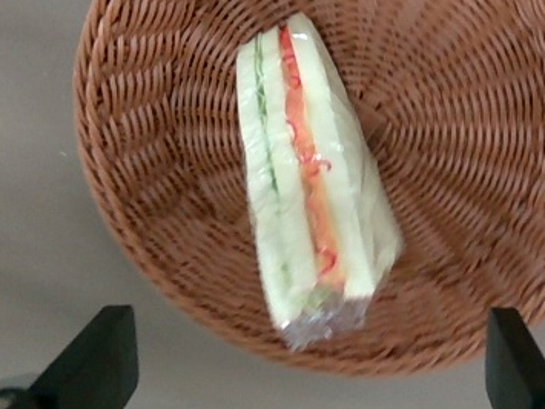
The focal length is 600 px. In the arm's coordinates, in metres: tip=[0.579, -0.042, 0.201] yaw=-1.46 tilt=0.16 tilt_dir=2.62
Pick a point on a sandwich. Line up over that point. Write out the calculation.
Sandwich: pixel (309, 186)
Spot straight below the gripper: (355, 164)
Offset right in the picture ≈ -0.021 m
Offset up in the picture ≈ -0.008 m
Picture right, in the arm's axes = (cos(yaw), sin(yaw)) = (cos(-1.46), sin(-1.46)) = (0.111, -0.994)
Picture up, in the arm's axes = (-sin(yaw), cos(yaw)) = (0.994, 0.111)
Move = offset right × picture right + offset up × picture up = -0.021 × (0.111, -0.994) + (-0.008) × (0.994, 0.111) = (-0.010, 0.020) m
Goal = tip + move = (0.579, -0.042) + (-0.010, 0.020) = (0.569, -0.022) m
Distance to move = √((-0.010)² + 0.020²) = 0.022 m
Already lined up (within 0.02 m)? 0.022 ≥ 0.02, so no
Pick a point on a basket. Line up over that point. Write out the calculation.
Basket: pixel (510, 56)
Spot straight below the gripper: (355, 164)
Offset right in the picture ≈ 0.079 m
Offset up in the picture ≈ 0.039 m
Picture right, in the arm's axes = (cos(yaw), sin(yaw)) = (cos(-1.46), sin(-1.46)) = (0.111, -0.994)
Picture up, in the arm's axes = (-sin(yaw), cos(yaw)) = (0.994, 0.111)
Move = offset right × picture right + offset up × picture up = 0.079 × (0.111, -0.994) + 0.039 × (0.994, 0.111) = (0.048, -0.074) m
Goal = tip + move = (0.579, -0.042) + (0.048, -0.074) = (0.627, -0.116) m
Distance to move = √(0.048² + (-0.074)²) = 0.088 m
Already lined up (within 0.02 m)? 0.088 ≥ 0.02, so no
